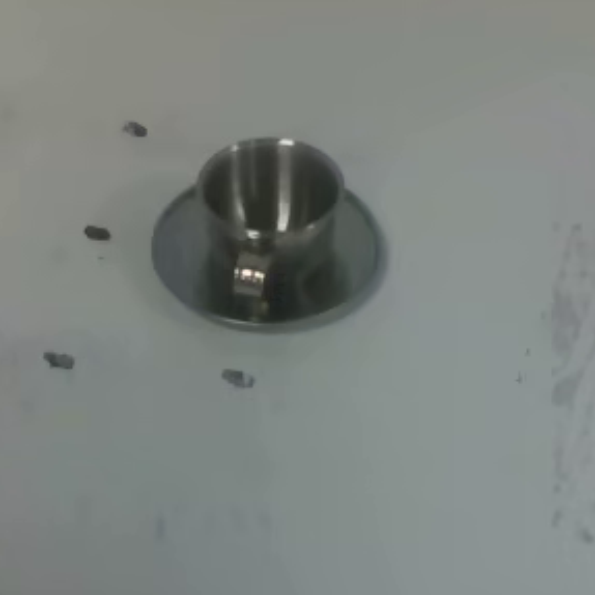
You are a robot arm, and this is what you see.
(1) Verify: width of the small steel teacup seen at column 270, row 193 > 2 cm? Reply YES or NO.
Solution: YES
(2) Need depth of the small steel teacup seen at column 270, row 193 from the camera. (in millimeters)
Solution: 511
